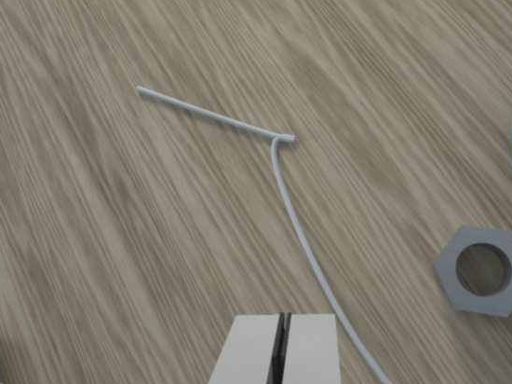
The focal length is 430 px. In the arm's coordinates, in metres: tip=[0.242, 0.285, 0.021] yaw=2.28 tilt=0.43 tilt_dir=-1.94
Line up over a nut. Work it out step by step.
Nut: pixel (508, 259)
Going straight down, the gripper lands at: (345, 313)
Offset right in the image: about 0.079 m
Offset up in the image: about 0.024 m
Image right, in the arm's axes = (cos(yaw), sin(yaw)) = (cos(2.28), sin(2.28)) = (-0.651, 0.759)
Image up, in the arm's axes = (-sin(yaw), cos(yaw)) = (-0.759, -0.651)
Move = offset right * image right + offset up * image up = 0.079 * (-0.651, 0.759) + 0.024 * (-0.759, -0.651) = (-0.070, 0.044) m
New position = tip + move = (0.242, 0.285) + (-0.070, 0.044) = (0.172, 0.329) m
Length of the move = sqrt((-0.070)^2 + 0.044^2) = 0.083 m
Lined up to begin with (within 0.02 m)? 0.083 >= 0.02, so no
